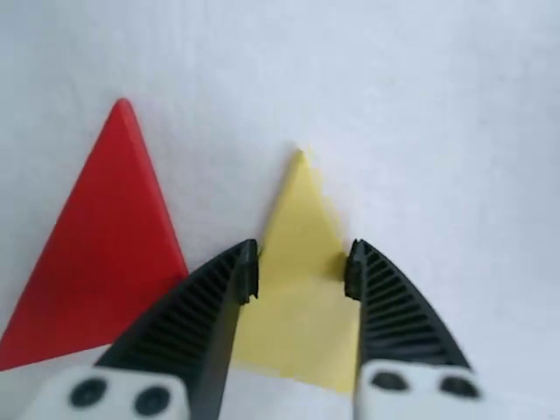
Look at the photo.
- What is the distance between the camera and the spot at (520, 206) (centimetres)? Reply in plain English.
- Looking through the camera, the spot at (520, 206) is about 13.3cm away.
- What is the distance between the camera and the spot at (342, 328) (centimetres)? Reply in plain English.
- Looking through the camera, the spot at (342, 328) is about 14.9cm away.
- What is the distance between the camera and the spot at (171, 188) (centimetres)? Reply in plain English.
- Looking through the camera, the spot at (171, 188) is about 12.5cm away.
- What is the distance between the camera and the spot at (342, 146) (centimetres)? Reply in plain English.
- Looking through the camera, the spot at (342, 146) is about 12.5cm away.
